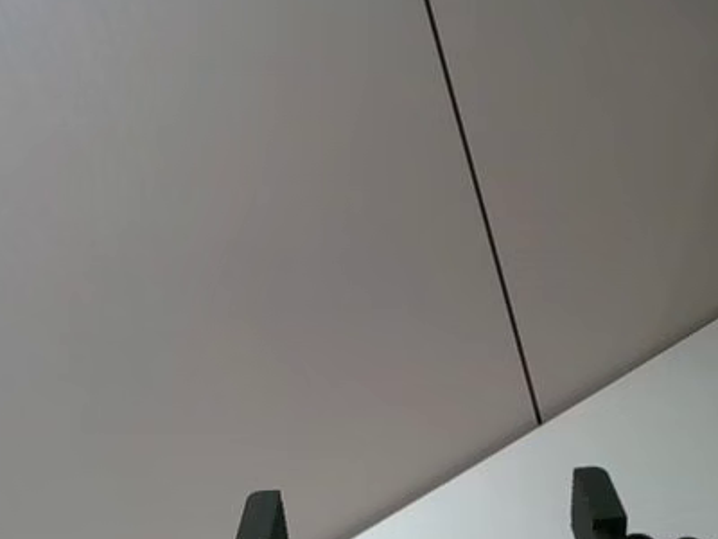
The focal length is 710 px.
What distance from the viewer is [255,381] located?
49.4 cm

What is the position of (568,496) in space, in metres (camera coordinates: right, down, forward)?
(0.152, 0.165, 0.505)

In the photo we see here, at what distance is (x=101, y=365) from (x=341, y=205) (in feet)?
0.617

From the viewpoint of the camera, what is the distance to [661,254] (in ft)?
2.074

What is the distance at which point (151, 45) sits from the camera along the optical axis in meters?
0.437

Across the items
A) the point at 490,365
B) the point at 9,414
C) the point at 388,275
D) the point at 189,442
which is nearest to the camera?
the point at 9,414

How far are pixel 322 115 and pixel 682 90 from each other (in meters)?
0.343

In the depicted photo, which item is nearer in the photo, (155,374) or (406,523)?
(155,374)

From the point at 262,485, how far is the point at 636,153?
0.412 meters

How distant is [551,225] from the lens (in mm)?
577

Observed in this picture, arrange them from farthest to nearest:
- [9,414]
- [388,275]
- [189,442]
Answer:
[388,275] > [189,442] > [9,414]

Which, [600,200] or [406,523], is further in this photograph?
[600,200]

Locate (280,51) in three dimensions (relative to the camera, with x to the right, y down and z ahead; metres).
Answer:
(-0.051, -0.144, 0.469)

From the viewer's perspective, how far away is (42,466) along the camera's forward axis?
446mm

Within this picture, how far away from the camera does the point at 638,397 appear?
589mm

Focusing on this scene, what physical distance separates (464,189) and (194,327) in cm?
22.3

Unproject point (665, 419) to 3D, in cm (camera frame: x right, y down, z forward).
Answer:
(24.6, 12.0, 55.1)

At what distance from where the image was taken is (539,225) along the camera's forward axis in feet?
1.875

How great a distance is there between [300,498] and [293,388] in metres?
0.084

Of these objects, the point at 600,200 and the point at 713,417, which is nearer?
the point at 713,417

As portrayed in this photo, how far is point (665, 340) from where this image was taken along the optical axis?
652mm

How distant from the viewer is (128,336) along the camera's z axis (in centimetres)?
45.6

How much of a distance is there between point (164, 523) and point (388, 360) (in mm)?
191
